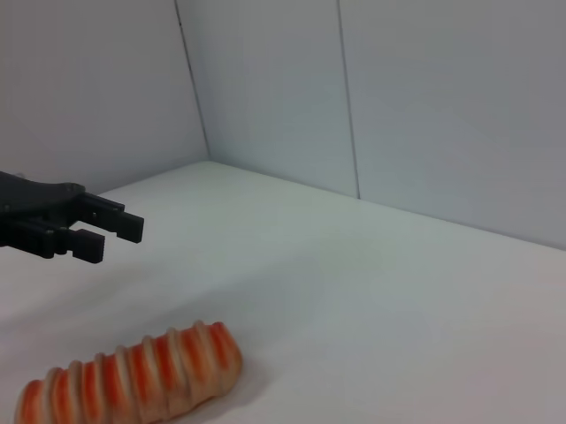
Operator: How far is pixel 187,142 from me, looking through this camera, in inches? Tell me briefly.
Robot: Pixel 187,142 sits 38.7 inches from the camera.
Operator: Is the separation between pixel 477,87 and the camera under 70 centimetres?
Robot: Yes.
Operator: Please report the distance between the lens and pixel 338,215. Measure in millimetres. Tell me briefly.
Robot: From the lens, pixel 338,215 is about 644 millimetres away.
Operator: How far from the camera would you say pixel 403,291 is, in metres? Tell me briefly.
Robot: The estimated depth of pixel 403,291 from the camera is 0.456 metres.
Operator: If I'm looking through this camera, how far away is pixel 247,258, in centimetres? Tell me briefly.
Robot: Looking through the camera, pixel 247,258 is about 57.1 centimetres away.
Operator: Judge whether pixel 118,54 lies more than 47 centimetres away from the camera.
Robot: Yes.
